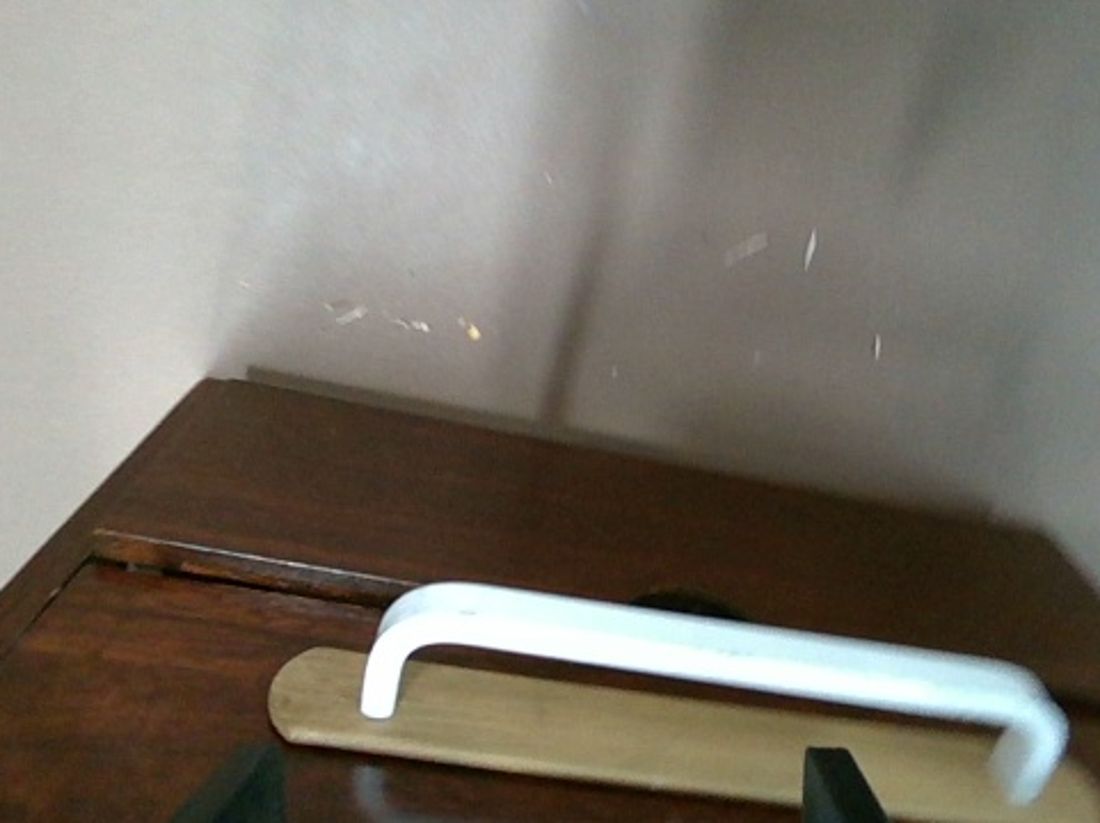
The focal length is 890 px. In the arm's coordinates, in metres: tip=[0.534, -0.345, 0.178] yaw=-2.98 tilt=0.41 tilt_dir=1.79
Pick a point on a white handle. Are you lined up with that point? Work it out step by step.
White handle: pixel (447, 613)
Where the gripper would land: (555, 364)
Offset right in the image ≈ -0.020 m
Offset up in the image ≈ 0.013 m (measured in the arm's xy plane; from this camera angle, the point appears below the landing spot)
Image right, in the arm's axes = (cos(yaw), sin(yaw)) = (cos(-2.98), sin(-2.98)) = (-0.987, -0.161)
Image up, in the arm's axes = (-sin(yaw), cos(yaw)) = (0.161, -0.987)
Move = offset right × image right + offset up × image up = -0.020 × (-0.987, -0.161) + 0.013 × (0.161, -0.987) = (0.022, -0.010) m
Target = tip + move = (0.534, -0.345) + (0.022, -0.010) = (0.556, -0.355) m
Length of the move = √(0.022² + (-0.010)²) = 0.024 m
Lined up (within 0.02 m)? 0.024 ≥ 0.02, so no
